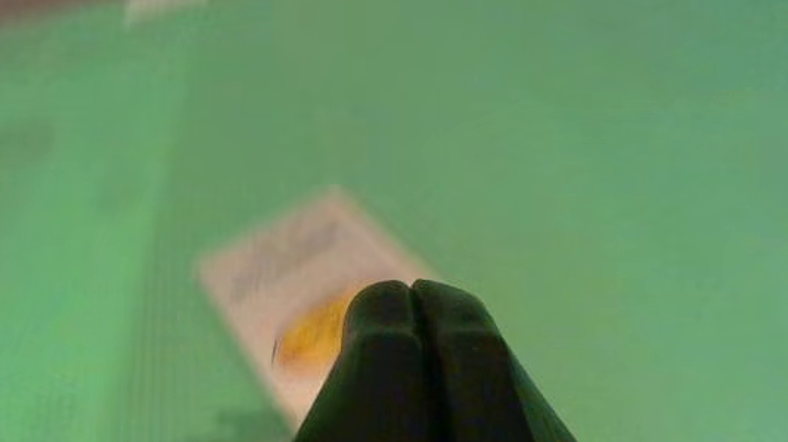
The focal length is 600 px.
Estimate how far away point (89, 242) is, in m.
0.241
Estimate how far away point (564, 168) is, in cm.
22.3
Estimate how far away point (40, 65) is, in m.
0.351
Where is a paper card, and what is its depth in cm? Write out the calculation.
Position in the image: (282, 285)
Endpoints: (243, 350), (366, 215)
Span in the image = sqrt((366 - 243)**2 + (350 - 215)**2) = 183 px
Physical span ~ 6.7 cm
Distance = focal length * physical span / span in the image = 600 * 6.7 / 183 = 22.0 cm
